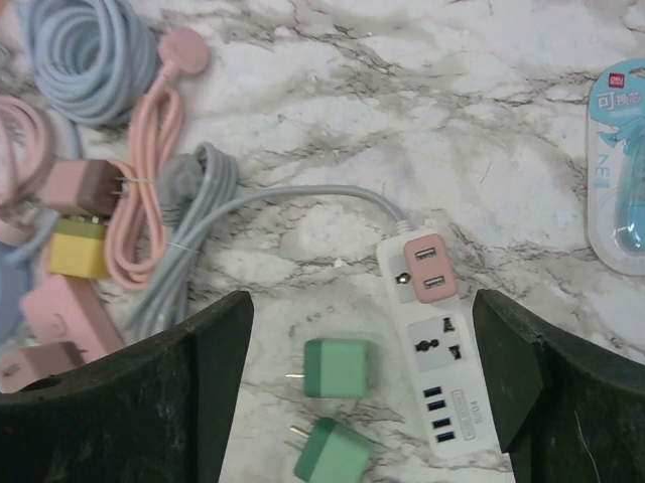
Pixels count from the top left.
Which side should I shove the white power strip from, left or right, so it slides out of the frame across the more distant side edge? right
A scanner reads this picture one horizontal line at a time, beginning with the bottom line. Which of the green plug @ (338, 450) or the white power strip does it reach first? the green plug
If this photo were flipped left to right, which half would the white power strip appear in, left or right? left
